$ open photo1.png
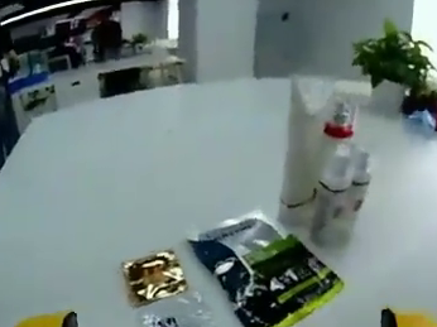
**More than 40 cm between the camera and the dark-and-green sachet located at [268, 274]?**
Nope.

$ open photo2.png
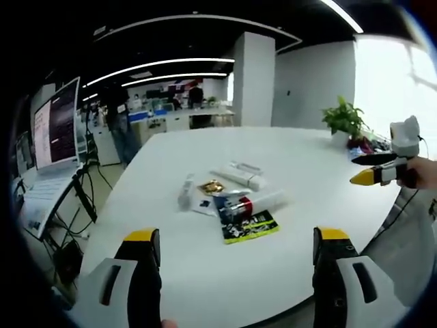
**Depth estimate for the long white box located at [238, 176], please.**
Around 42.7 cm.

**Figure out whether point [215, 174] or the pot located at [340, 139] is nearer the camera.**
Point [215, 174].

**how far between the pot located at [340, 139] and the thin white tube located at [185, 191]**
Around 105.3 cm.

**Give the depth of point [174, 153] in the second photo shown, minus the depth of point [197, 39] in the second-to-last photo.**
-191.2 cm.

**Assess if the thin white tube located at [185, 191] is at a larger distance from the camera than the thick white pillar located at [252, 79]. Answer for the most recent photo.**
Nope.

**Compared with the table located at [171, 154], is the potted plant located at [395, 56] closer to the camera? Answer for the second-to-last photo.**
Nope.

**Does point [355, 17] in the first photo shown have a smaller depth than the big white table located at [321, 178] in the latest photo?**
Nope.

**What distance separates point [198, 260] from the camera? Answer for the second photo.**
Around 20.9 cm.

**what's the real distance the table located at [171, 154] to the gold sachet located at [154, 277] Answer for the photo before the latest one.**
Around 29.5 cm.

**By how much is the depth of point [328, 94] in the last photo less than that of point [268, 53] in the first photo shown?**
135.9 cm.

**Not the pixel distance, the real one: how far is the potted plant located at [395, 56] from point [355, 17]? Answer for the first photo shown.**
Around 184.5 cm.

